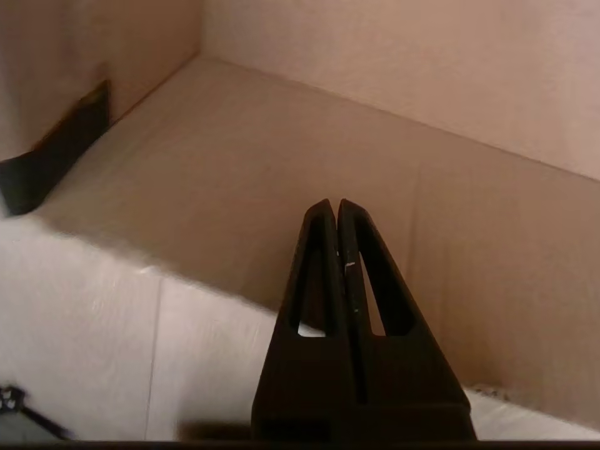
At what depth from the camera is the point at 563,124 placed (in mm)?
182

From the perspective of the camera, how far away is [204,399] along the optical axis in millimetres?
465

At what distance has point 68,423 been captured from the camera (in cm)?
68.0

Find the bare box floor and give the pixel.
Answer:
(338, 144)

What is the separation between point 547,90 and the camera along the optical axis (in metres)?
0.174

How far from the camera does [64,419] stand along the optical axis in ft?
2.211

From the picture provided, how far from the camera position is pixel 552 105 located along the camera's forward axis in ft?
0.582

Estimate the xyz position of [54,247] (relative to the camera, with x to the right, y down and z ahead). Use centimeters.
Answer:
(-21.1, 1.9, 34.6)

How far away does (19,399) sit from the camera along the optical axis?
653mm

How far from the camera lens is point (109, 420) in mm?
611
